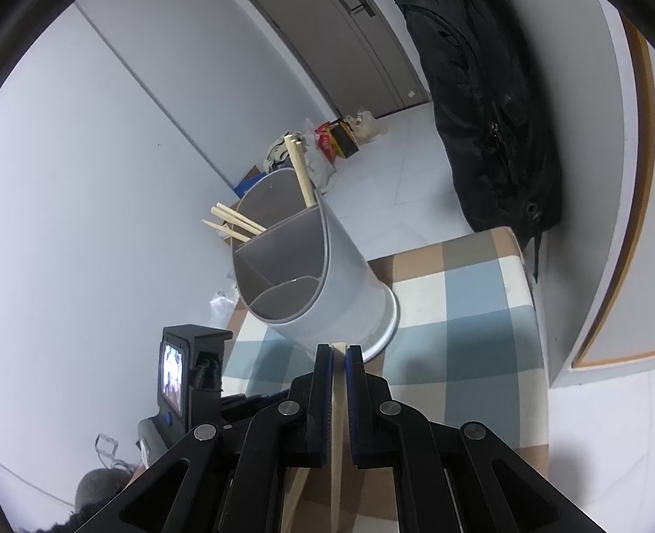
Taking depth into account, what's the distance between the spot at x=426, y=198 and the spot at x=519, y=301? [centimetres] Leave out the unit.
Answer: 97.4
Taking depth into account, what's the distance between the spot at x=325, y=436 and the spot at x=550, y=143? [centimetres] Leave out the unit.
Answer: 38.6
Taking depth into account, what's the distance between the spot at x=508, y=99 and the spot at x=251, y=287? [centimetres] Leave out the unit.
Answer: 34.3
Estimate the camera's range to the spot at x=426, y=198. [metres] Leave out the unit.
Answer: 1.099
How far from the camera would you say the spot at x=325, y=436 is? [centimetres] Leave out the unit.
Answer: 6.5
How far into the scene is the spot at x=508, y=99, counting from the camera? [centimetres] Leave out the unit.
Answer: 20.8
